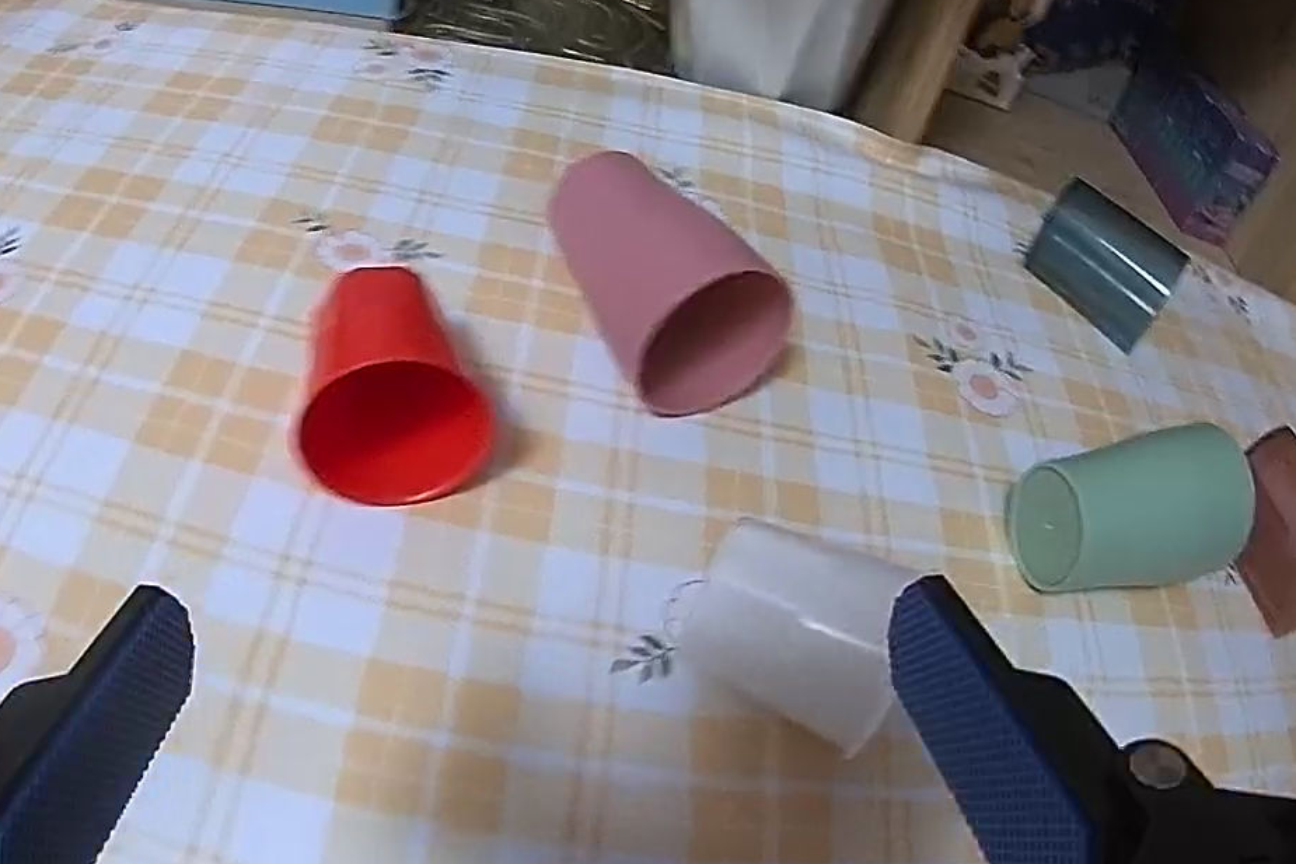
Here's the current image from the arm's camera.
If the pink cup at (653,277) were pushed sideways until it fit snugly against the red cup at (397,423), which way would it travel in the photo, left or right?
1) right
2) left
2) left
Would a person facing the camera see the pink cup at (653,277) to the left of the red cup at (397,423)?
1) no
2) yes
2) yes
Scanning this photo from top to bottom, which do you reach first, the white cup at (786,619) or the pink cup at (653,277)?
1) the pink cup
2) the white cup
1) the pink cup
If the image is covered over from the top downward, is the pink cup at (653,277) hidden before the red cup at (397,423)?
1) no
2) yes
2) yes
